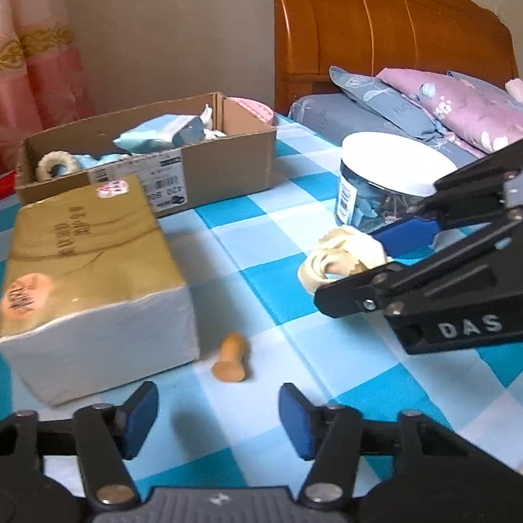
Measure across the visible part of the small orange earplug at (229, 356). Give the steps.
Physical size ≈ 2.7 cm
Edge pixels: (229, 333), (229, 383)
Apparent size = 383 - 333 = 50 px
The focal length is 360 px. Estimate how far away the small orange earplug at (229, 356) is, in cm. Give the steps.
Distance from the camera = focal length · physical size / apparent size = 360 · 2.7 / 50 = 19.4 cm
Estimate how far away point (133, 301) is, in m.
0.151
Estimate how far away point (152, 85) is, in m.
0.977
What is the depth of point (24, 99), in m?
0.414
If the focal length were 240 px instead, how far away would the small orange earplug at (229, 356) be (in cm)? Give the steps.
Distance from the camera = focal length · physical size / apparent size = 240 · 2.7 / 50 = 13.0 cm
